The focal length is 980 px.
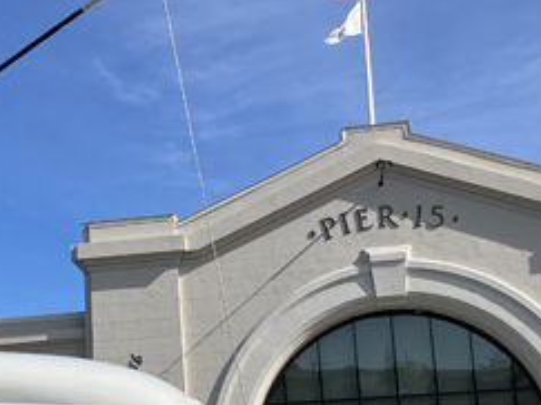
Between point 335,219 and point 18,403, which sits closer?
point 18,403

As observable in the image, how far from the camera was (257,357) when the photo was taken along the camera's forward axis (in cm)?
2455

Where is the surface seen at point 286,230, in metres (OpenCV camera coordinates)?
(0.39, 0.73, 25.48)

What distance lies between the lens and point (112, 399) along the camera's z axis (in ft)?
17.7

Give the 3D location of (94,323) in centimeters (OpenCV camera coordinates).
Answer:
(-453, 311, 2488)

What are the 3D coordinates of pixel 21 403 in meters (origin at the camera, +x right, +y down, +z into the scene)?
(-1.39, 1.12, 5.31)

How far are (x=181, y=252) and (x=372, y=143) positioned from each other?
18.4ft

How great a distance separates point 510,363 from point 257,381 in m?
6.42

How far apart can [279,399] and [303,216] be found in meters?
4.76

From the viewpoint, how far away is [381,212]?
25.4 metres

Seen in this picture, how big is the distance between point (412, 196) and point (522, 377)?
5314 millimetres

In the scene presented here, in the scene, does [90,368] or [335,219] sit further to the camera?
[335,219]

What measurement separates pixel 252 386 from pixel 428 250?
558 cm

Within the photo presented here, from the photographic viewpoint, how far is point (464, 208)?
25.3 meters

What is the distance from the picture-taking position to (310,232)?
2540cm

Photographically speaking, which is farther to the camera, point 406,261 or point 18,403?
point 406,261

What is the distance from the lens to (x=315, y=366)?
25279 mm

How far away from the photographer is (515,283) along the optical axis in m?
24.9

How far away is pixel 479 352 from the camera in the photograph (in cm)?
2515

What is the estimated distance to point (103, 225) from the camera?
84.4 ft

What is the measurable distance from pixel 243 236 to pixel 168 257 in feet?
6.66
